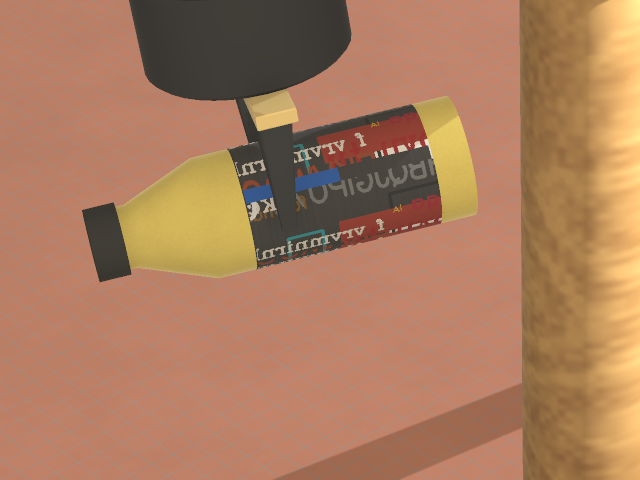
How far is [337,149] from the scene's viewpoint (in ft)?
3.44

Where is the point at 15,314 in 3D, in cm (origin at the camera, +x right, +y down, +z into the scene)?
(-14.4, 3.5, 125.2)

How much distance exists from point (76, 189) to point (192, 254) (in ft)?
1.06

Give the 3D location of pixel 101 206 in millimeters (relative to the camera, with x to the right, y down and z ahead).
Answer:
(-87, -13, 1056)

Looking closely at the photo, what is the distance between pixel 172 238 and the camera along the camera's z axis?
104.4cm

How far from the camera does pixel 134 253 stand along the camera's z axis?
1.05 m

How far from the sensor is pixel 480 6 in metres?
1.54

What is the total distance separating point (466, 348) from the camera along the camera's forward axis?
1.21m

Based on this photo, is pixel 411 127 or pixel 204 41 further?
pixel 411 127

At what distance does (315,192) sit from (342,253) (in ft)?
0.81

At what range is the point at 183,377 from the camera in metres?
1.20

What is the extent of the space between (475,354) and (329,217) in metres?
0.18

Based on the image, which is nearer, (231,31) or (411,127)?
(231,31)

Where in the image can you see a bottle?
(333, 197)

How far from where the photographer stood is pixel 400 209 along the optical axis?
1.05 meters

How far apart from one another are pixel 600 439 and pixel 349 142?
0.51 m

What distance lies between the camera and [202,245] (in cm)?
104.3

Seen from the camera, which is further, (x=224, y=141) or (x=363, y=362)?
(x=224, y=141)
